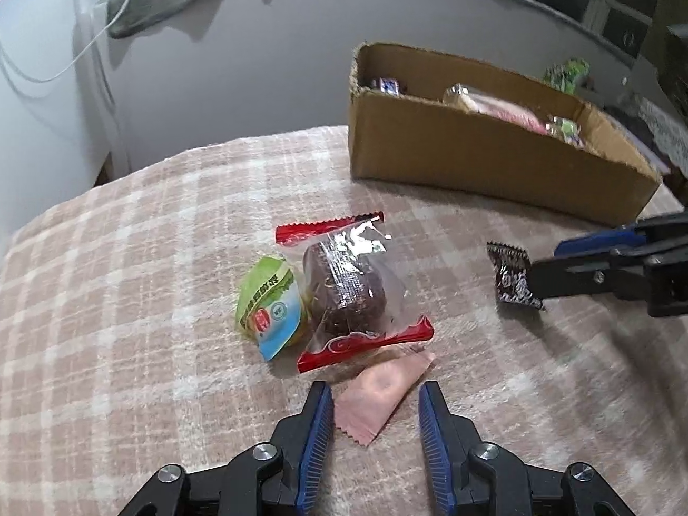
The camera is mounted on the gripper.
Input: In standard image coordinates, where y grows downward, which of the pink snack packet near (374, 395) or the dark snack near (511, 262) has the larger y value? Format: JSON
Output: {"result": "the pink snack packet"}
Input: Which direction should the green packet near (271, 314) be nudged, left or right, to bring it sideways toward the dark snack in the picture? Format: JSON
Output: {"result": "right"}
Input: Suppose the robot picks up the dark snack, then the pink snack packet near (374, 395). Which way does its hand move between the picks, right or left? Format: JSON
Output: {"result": "left"}
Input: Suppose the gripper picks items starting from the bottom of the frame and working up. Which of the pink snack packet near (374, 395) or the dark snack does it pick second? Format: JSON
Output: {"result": "the dark snack"}
